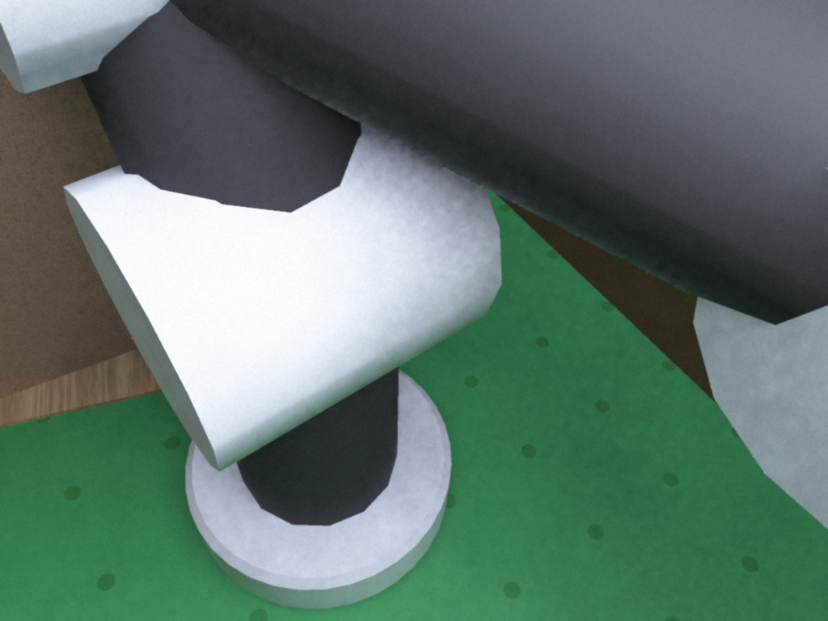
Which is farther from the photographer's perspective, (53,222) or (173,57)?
(53,222)

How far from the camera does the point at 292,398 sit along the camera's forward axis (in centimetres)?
21.6

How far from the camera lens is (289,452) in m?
0.283

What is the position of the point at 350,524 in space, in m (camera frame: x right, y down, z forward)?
(-0.030, 0.100, 0.339)

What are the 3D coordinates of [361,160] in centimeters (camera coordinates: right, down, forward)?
(-1.6, -4.5, 21.8)

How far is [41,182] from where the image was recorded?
1.089ft

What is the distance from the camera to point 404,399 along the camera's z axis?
0.383 meters

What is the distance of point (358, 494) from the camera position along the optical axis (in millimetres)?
326

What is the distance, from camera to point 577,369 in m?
0.440

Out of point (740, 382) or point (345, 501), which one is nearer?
point (740, 382)

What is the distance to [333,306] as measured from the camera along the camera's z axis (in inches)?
8.28

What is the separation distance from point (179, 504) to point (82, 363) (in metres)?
0.111

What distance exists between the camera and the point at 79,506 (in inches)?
14.85

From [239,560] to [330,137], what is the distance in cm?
21.0

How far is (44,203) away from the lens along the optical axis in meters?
0.340

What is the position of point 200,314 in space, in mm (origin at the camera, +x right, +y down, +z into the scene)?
(-57, 1, 192)

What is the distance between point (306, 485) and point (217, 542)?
0.062 m

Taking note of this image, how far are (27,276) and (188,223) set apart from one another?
0.214m

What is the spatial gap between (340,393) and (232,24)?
11.8cm

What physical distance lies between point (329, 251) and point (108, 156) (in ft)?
0.607

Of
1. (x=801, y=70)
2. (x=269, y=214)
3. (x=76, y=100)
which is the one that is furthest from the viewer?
(x=76, y=100)

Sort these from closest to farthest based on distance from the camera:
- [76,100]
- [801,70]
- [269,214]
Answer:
[801,70] → [269,214] → [76,100]
